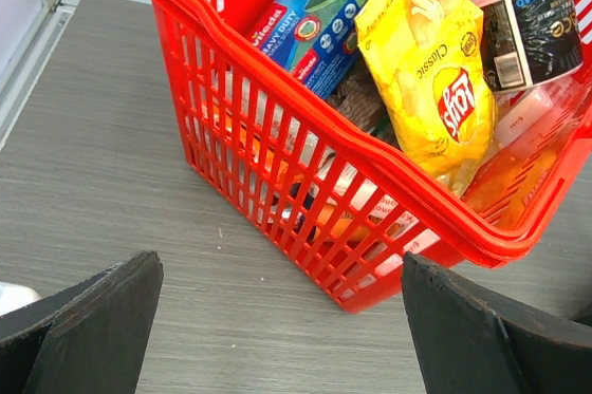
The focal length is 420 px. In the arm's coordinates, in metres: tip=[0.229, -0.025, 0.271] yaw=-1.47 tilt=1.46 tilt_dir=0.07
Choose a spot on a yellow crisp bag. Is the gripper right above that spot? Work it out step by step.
Yellow crisp bag: at (419, 26)
Spot straight below the gripper: (224, 391)
Offset right in the image ≈ 0.148 m
Offset up in the image ≈ 0.296 m
Image right, in the arm's axes = (cos(yaw), sin(yaw)) = (cos(-1.47), sin(-1.47)) = (0.101, -0.995)
Image up, in the arm's axes = (-sin(yaw), cos(yaw)) = (0.995, 0.101)
Move = offset right * image right + offset up * image up = 0.148 * (0.101, -0.995) + 0.296 * (0.995, 0.101) = (0.309, -0.117) m
New position = tip + move = (0.229, -0.025) + (0.309, -0.117) = (0.538, -0.142) m
Length of the move = sqrt(0.309^2 + (-0.117)^2) = 0.330 m
Lined up (within 0.02 m)? 0.330 >= 0.02, so no
